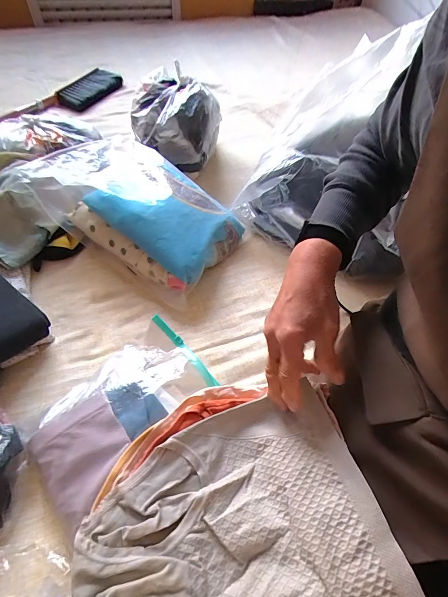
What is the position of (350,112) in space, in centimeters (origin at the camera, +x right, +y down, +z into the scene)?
(24.2, -35.7, 62.1)

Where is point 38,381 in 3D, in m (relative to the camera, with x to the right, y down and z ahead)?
(-0.260, 0.117, 0.452)

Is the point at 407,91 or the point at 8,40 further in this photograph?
the point at 8,40

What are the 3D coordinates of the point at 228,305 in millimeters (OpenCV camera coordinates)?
(7, 11, 545)

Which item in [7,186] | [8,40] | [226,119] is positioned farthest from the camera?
[8,40]

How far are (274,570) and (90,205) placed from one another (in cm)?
55.6

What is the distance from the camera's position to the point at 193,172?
2.320 ft

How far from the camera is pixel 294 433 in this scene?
36.8 centimetres

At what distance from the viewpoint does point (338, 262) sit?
1.193 feet

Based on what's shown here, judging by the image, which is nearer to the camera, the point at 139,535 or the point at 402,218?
the point at 402,218

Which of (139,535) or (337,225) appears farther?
(337,225)

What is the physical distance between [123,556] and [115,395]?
0.521ft

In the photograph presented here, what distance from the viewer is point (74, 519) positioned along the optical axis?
32.5 centimetres

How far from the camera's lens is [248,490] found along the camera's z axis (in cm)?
33.9

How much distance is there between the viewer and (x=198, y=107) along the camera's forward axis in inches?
25.79

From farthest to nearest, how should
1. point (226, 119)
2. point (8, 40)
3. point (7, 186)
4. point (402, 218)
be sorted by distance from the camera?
1. point (8, 40)
2. point (226, 119)
3. point (7, 186)
4. point (402, 218)

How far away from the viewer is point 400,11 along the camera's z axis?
1413 mm

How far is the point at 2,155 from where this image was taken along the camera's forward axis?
1.903 feet

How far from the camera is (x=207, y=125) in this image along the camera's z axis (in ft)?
2.212

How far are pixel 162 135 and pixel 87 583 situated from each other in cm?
69.3

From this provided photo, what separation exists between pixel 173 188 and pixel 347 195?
12.81 inches

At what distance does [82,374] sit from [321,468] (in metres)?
0.338

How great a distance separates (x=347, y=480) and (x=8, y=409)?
42.1 centimetres
